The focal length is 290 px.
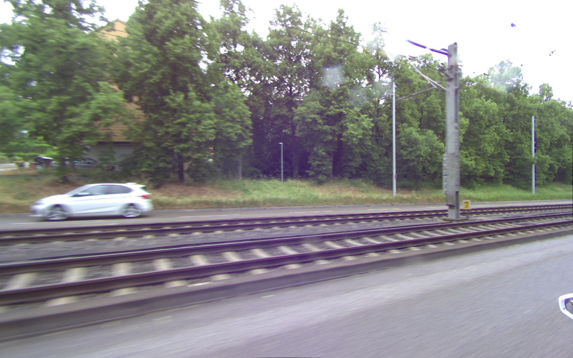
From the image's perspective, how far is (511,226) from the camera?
972 cm

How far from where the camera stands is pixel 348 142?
27750 mm

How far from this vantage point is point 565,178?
55.2m

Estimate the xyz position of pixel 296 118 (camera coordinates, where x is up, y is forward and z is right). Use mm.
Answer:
(5318, 26013, 678)

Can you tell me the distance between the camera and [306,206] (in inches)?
819

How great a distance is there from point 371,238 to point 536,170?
178 ft

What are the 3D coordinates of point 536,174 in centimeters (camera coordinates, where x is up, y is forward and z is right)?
(99, 4372, 3683)

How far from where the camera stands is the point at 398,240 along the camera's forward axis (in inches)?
271

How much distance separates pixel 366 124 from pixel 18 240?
22.9 meters

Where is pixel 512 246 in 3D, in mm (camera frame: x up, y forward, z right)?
(-1509, 7097, 5413)

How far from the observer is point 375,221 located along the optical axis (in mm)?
11434

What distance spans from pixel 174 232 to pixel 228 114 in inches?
531

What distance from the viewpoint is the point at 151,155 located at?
18867 mm

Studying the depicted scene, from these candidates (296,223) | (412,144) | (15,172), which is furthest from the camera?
(412,144)

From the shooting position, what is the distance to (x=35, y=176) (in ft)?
60.0

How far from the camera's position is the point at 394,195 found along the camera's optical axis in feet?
86.9

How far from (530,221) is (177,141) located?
1904cm

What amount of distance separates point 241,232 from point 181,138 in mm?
12784

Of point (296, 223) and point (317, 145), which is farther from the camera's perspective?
point (317, 145)

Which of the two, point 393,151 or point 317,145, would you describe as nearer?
point 317,145

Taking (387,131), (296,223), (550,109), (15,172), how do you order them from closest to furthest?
1. (296,223)
2. (15,172)
3. (387,131)
4. (550,109)

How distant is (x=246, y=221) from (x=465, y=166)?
30223 mm

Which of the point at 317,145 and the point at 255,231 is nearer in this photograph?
the point at 255,231
